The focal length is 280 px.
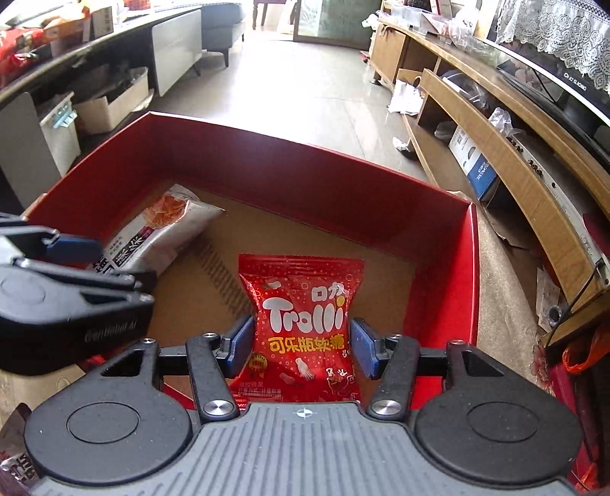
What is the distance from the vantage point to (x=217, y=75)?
1.173 meters

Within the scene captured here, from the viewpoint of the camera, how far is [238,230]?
0.710ft

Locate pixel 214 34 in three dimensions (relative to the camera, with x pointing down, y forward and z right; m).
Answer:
(-1.134, 1.062, -0.460)

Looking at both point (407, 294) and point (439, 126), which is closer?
point (407, 294)

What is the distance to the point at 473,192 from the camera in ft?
1.842

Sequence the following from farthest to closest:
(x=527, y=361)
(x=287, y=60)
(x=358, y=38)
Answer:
(x=358, y=38) → (x=287, y=60) → (x=527, y=361)

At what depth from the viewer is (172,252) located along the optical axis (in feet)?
0.603

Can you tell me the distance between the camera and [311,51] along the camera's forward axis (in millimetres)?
1649

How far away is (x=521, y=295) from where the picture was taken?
206mm

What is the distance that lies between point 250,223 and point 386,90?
4.620ft

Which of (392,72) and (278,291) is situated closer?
(278,291)

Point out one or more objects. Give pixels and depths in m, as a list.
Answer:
- red Trolli candy bag (305, 316): 0.135 m
- long wooden TV cabinet (515, 152): 0.337 m
- white packet (160, 229): 0.178 m
- red box (305, 179): 0.201 m

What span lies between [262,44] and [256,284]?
2311 millimetres

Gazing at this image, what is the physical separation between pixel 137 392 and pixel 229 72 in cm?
156.0

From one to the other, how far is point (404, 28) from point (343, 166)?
108.4 centimetres

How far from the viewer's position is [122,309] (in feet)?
0.305

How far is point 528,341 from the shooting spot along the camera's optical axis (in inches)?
7.10

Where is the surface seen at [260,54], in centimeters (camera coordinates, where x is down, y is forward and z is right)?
(-131.9, 149.3, -28.8)
